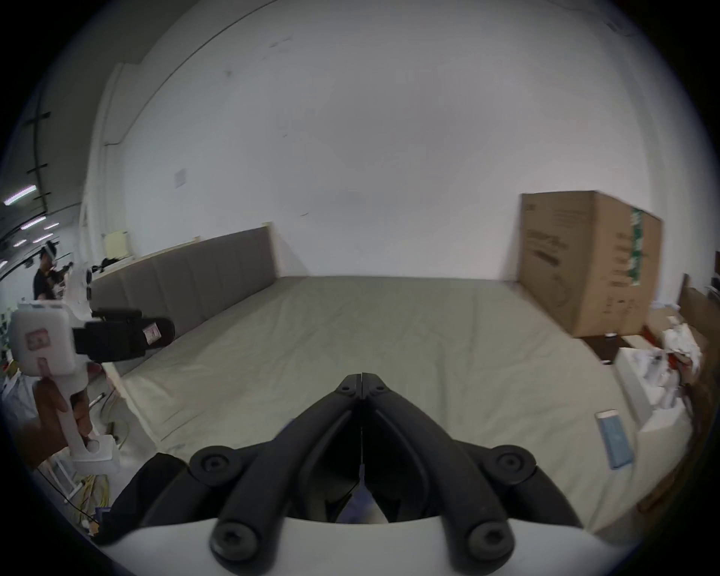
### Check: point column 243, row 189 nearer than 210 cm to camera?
Yes.

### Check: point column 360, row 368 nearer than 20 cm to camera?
No.

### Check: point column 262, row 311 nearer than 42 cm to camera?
No.

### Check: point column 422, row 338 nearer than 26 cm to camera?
No.

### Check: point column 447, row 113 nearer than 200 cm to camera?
Yes.

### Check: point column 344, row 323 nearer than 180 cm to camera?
Yes.

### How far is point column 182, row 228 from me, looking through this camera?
Approx. 156.5 cm.

